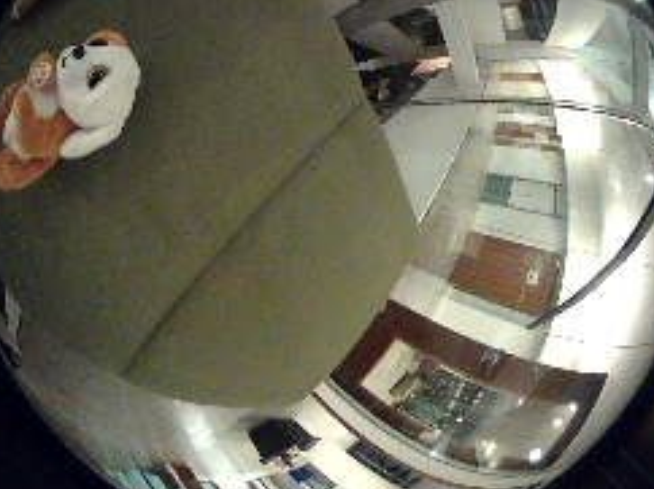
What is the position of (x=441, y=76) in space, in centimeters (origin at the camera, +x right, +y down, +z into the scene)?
(301.0, -399.0, 345.8)

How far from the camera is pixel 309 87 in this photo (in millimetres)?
235

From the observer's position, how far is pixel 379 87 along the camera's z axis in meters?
3.727

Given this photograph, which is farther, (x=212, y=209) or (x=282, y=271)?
(x=282, y=271)

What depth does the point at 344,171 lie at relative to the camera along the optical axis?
0.343m

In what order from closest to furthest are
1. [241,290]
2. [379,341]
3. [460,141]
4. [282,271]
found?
[241,290] < [282,271] < [379,341] < [460,141]

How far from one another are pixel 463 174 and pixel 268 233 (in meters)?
2.949

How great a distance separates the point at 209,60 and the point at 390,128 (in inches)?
146.42

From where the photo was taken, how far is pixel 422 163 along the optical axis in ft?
7.380

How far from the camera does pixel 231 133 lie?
200 millimetres

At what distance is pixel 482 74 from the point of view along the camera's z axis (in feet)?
9.593

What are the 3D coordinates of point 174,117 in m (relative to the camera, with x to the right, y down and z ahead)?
(-0.166, -0.122, 0.151)

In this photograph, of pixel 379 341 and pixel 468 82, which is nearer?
pixel 379 341

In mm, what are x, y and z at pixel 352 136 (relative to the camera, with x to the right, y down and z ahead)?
(47, -191, 325)

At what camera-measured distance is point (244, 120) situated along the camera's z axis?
20.2 cm

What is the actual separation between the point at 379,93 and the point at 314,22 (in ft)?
16.211

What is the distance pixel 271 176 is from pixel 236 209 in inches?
2.55

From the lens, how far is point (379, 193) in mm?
439

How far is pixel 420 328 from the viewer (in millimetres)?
1433

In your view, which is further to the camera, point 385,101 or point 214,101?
point 385,101

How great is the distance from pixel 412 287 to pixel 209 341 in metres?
1.823

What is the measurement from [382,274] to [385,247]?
0.090 meters

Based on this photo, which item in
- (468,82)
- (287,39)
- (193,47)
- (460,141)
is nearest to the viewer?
(193,47)
